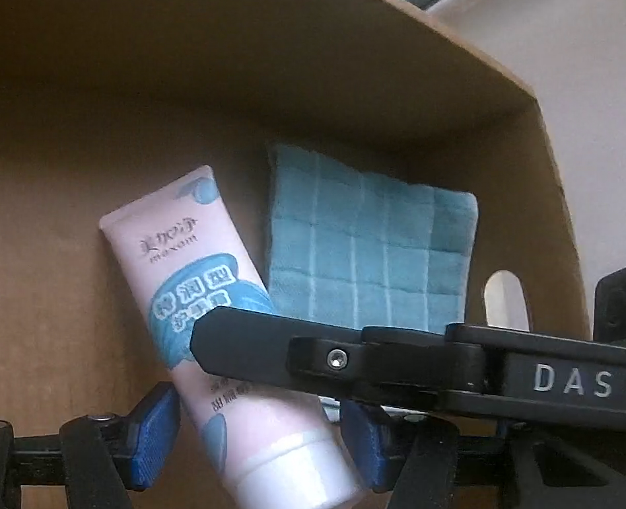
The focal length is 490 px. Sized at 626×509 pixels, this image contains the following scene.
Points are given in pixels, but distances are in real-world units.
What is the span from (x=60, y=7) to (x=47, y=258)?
9.9 centimetres

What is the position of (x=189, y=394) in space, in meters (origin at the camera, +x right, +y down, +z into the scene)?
(-0.034, 0.039, 0.131)

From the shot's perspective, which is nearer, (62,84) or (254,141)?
(62,84)

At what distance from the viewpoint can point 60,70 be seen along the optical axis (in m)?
0.184

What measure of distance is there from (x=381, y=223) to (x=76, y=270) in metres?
0.168

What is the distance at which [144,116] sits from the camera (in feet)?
0.718

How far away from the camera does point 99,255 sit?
0.195 meters

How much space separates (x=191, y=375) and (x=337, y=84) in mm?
162

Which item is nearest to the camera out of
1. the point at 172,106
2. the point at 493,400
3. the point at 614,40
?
the point at 493,400

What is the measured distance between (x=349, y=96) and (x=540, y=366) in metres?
0.188

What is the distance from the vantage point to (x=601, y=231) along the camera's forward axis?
0.543 meters

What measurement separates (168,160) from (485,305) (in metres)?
0.191

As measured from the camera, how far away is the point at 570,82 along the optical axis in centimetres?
59.4

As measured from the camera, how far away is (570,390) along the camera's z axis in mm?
86

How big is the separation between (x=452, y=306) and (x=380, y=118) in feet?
0.377

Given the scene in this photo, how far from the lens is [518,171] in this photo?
27.1 cm

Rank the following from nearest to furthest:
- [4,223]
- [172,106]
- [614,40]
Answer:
[4,223]
[172,106]
[614,40]

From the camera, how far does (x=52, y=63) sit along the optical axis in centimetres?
17.8

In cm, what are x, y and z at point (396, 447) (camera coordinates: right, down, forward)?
(1.9, 4.2, 10.4)

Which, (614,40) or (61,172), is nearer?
(61,172)

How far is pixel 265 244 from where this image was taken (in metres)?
0.244

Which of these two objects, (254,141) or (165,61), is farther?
(254,141)

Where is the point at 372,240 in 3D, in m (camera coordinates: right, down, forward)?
(0.033, -0.008, 0.277)
